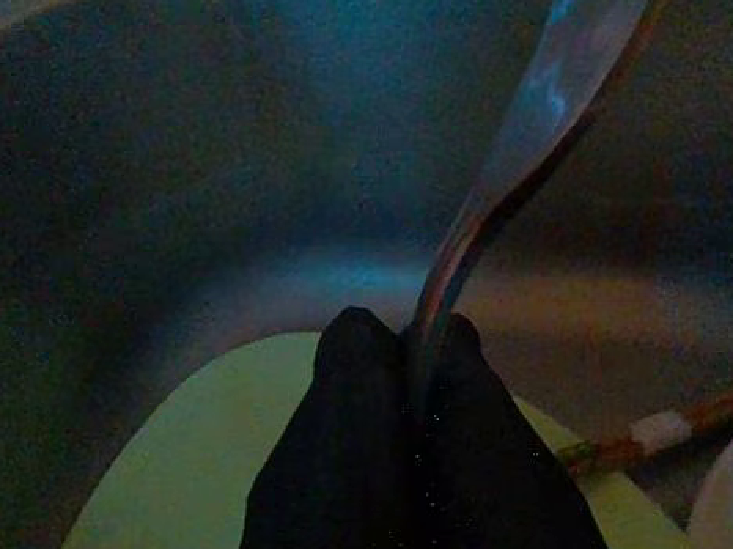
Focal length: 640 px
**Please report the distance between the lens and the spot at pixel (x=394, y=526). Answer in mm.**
I'd estimate 60 millimetres.

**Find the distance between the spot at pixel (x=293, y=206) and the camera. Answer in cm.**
I'd estimate 30 centimetres.

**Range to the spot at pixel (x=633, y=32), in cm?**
Close to 7 centimetres.

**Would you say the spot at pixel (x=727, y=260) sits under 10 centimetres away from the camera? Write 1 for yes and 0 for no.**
0

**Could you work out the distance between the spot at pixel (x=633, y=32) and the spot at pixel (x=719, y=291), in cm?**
Straight line: 24 centimetres.

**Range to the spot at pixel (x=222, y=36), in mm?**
Its depth is about 249 millimetres.

